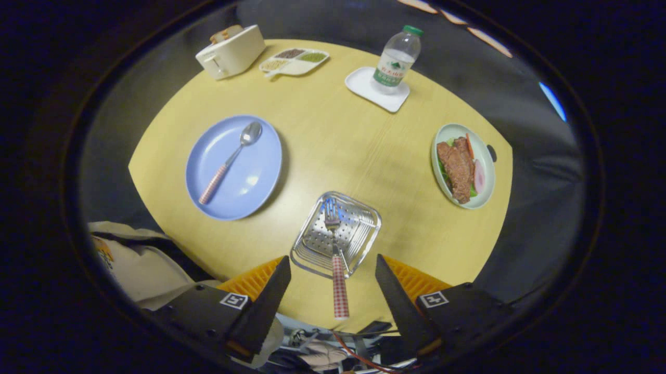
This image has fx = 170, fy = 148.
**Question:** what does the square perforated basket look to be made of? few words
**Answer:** shiny metal, likely stainless steel

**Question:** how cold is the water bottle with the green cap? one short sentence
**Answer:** Can't tell its temperature from a photo.

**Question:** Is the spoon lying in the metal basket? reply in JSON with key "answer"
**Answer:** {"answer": "no"}

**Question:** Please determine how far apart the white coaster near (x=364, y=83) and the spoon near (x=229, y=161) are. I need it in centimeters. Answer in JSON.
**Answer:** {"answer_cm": 33.7}

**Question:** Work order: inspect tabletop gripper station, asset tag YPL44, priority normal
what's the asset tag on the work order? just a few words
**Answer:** YPL44

